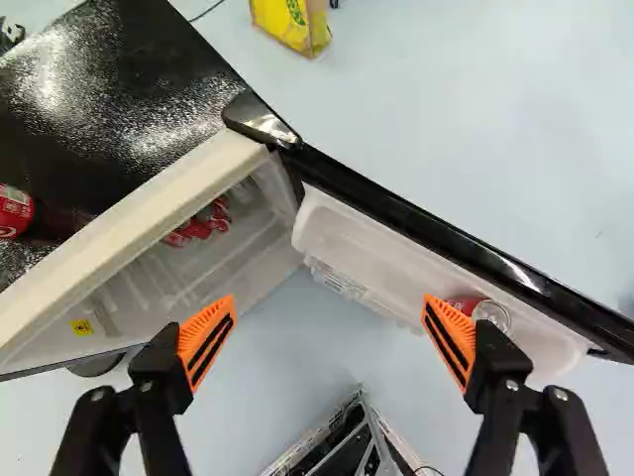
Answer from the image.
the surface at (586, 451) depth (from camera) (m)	0.077
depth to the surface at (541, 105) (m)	1.244
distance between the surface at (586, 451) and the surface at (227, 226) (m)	0.682
